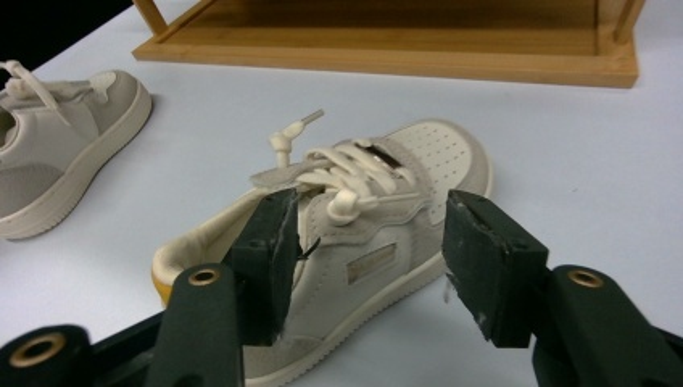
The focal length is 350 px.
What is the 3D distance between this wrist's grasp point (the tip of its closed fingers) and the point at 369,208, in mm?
31

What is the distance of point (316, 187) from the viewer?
0.493ft

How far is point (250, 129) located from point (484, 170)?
0.17 m

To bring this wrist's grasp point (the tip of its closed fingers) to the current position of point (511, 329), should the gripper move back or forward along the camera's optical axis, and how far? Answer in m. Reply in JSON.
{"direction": "back", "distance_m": 0.040}

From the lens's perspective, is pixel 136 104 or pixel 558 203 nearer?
pixel 558 203

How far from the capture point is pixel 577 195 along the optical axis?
17.7cm

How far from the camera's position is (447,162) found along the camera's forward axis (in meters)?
0.17

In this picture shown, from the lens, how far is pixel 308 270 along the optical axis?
0.397ft

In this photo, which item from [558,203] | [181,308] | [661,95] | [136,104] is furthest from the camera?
[136,104]

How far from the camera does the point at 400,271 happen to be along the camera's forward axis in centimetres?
15.2

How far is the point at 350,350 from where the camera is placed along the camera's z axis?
5.98 inches

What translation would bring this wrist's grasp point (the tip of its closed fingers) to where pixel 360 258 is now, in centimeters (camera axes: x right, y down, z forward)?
(-0.1, 1.9, 2.5)

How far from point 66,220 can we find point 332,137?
19.6 centimetres

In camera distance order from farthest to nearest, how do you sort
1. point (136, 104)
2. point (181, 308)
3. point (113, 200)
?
point (136, 104), point (113, 200), point (181, 308)

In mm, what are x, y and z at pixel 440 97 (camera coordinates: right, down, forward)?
(71, -68, 250)

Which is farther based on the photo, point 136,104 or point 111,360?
point 136,104

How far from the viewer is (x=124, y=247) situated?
0.713 feet

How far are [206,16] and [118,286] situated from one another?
1.167ft

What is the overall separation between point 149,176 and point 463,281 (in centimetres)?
24.5

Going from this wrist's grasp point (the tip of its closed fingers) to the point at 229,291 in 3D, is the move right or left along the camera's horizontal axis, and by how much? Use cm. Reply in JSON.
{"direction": "left", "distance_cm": 2.9}

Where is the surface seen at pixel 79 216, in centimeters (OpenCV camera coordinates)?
(-18.4, 1.7, 24.4)

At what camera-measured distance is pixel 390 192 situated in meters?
0.15

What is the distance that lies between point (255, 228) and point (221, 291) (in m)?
0.02

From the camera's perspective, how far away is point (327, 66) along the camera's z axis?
0.980 ft

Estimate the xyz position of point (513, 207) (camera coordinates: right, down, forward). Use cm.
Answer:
(8.9, 0.7, 18.1)

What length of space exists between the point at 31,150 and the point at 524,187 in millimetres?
303
